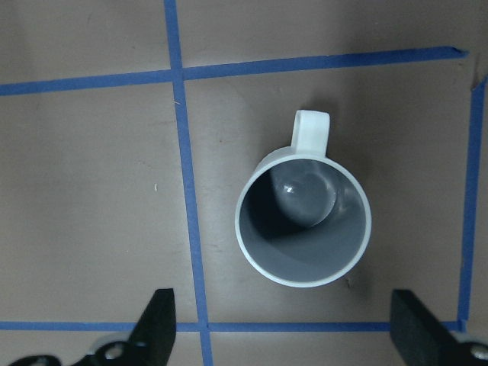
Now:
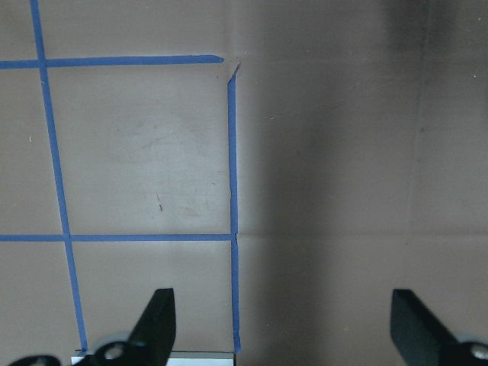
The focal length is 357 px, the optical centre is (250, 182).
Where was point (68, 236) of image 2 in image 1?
[205, 325]
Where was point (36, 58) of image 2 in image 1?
[168, 67]
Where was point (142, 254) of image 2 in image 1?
[312, 349]
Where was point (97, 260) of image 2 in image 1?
[246, 357]
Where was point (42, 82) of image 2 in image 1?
[176, 104]
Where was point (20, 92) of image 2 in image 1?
[143, 120]
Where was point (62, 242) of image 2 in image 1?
[198, 333]
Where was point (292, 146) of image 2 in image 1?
out of view
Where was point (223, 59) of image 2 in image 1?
[464, 53]
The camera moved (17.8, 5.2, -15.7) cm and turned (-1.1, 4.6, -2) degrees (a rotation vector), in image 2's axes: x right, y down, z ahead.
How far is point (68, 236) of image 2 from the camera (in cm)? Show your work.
Match in image 1: (205, 325)
Lens distortion: small
Corrected for the turn = (205, 325) rotated by (1.1, -4.6, 2) degrees = (171, 317)
Parallax in x = 171 - 68 = 103 px
Pixels from centre = 171 - 250 = -79 px
Depth = (focal length * move right - pixels from centre * move ahead) / parallax = (357 * 17.8 - (-79) * (-15.7)) / 103 = (6354.6 - 1240.3) / 103 = 5114.3 / 103 = 49.7 cm
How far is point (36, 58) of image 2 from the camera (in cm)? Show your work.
Match in image 1: (168, 67)
Lens distortion: small
Corrected for the turn = (168, 67) rotated by (1.1, -4.6, 2) degrees = (141, 53)
Parallax in x = 141 - 36 = 105 px
Pixels from centre = 141 - 250 = -109 px
Depth = (focal length * move right - pixels from centre * move ahead) / parallax = (357 * 17.8 - (-109) * (-15.7)) / 105 = (6354.6 - 1711.3) / 105 = 4643.3 / 105 = 44.2 cm
